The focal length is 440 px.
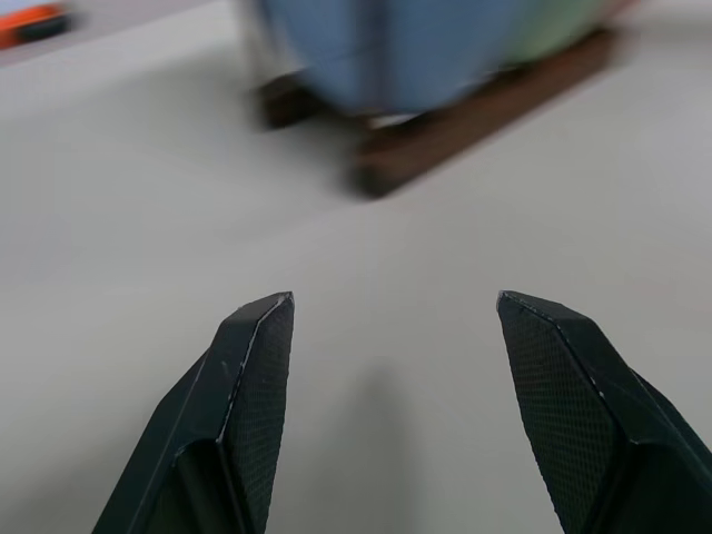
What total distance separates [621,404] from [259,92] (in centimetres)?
24.2

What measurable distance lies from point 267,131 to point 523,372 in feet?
0.692

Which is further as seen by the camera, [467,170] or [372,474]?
[467,170]

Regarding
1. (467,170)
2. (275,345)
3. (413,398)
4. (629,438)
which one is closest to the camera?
(629,438)

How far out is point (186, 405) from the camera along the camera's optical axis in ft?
0.208

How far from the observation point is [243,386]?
0.217 ft

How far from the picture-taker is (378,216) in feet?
0.636

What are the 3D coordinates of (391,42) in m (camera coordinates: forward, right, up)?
(0.168, 0.013, 0.087)

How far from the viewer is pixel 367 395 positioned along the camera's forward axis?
4.88 inches

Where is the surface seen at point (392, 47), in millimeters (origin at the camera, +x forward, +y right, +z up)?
(169, 14, 86)

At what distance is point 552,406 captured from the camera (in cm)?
7.6

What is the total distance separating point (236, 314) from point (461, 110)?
178mm

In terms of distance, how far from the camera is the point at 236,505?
6.3 centimetres

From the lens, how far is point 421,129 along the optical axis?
0.208 meters

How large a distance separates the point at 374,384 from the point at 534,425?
5.1 cm

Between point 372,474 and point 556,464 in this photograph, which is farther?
point 372,474

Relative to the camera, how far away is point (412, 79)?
0.606 ft

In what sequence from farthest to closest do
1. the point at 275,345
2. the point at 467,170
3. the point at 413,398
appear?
the point at 467,170
the point at 413,398
the point at 275,345

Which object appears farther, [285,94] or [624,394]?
[285,94]

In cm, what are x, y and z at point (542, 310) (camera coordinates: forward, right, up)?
(8.3, 3.5, -0.8)

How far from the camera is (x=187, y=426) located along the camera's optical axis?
0.198ft

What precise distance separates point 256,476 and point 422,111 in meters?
0.182

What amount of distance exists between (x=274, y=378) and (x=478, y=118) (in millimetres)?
188
